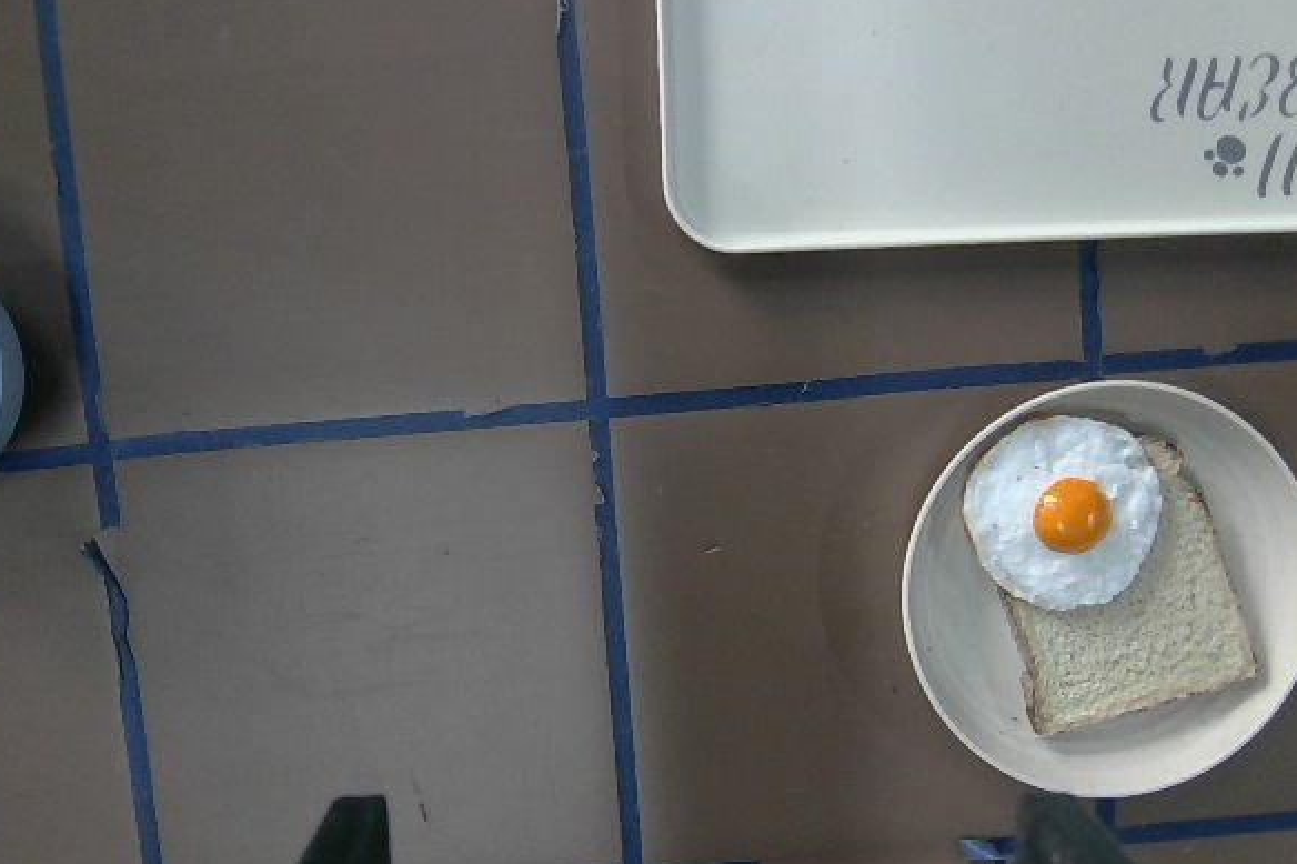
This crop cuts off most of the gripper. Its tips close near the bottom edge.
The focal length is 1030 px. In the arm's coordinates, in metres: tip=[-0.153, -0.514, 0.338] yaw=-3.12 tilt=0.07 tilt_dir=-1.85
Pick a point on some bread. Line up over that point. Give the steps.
Bread: pixel (1169, 643)
Going straight down, the gripper lands at: (632, 535)
Error right in the picture ~ 0.254 m
Error up in the picture ~ -0.054 m
Picture right, in the arm's axes = (cos(yaw), sin(yaw)) = (cos(-3.12), sin(-3.12)) = (-1.000, -0.022)
Picture up, in the arm's axes = (-sin(yaw), cos(yaw)) = (0.022, -1.000)
Move = error right * picture right + error up * picture up = 0.254 * (-1.000, -0.022) + (-0.054) * (0.022, -1.000) = (-0.255, 0.048) m
New position = tip + move = (-0.153, -0.514) + (-0.255, 0.048) = (-0.408, -0.466) m
Distance to move = sqrt((-0.255)**2 + 0.048**2) = 0.259 m
Lined up before moving (within 0.02 m)? 0.259 >= 0.02, so no
